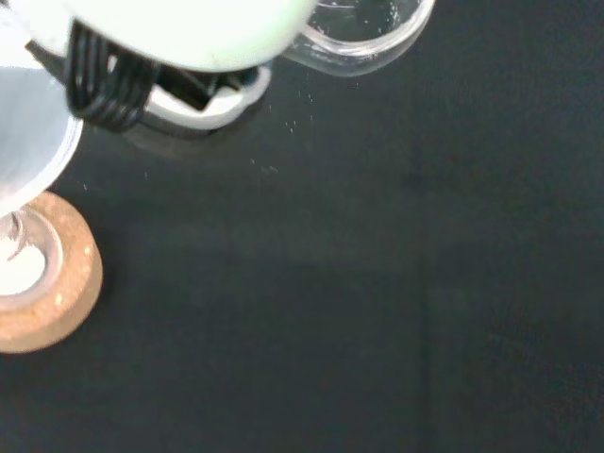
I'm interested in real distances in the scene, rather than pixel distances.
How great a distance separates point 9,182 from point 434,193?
271 millimetres

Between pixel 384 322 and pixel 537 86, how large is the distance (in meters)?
0.230

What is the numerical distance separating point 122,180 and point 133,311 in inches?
3.23

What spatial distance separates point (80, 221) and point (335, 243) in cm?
14.7

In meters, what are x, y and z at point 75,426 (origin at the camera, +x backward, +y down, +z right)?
(-0.291, 0.100, -0.114)

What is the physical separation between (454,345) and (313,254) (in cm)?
9.9

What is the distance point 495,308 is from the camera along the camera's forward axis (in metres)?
0.358

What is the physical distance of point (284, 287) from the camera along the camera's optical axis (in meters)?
0.339

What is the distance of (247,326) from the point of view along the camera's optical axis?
1.069 feet

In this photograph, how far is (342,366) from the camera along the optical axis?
326 mm

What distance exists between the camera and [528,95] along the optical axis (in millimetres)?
434

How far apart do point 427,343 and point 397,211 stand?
8.6 cm

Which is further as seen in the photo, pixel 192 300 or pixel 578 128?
pixel 578 128

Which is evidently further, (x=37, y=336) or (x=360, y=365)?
(x=360, y=365)

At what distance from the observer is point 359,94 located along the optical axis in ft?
1.332

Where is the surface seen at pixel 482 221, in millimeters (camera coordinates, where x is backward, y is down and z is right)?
(-382, -4, 117)

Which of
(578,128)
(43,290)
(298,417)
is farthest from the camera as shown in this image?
(578,128)

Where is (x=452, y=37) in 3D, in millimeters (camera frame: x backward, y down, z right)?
(-444, -146, 113)

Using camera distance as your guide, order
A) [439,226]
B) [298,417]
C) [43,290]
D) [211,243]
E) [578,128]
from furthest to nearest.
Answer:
[578,128] → [439,226] → [211,243] → [298,417] → [43,290]

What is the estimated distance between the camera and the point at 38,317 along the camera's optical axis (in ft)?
0.922

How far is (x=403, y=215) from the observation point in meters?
0.373

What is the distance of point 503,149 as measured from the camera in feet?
1.342
